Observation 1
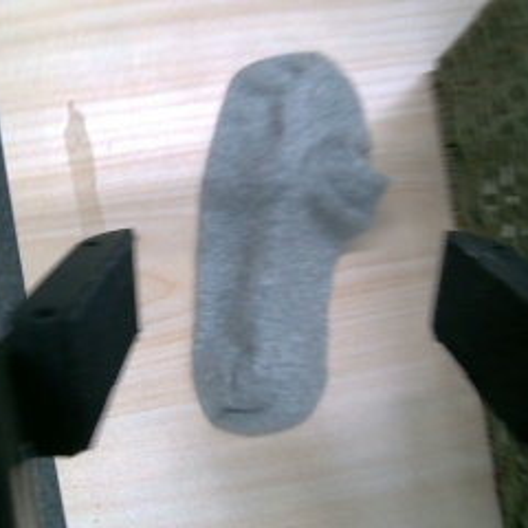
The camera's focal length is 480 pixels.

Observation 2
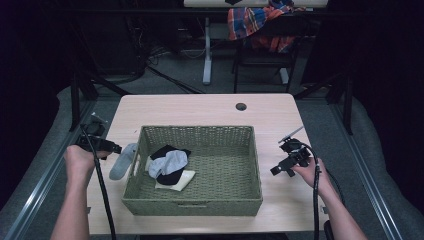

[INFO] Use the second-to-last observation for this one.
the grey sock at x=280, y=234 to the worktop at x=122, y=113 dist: 3.3 inches
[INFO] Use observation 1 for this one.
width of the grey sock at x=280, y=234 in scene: 2.4 inches
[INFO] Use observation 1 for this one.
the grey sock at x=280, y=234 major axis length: 6.2 inches
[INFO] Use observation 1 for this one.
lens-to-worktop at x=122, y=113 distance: 7.8 inches
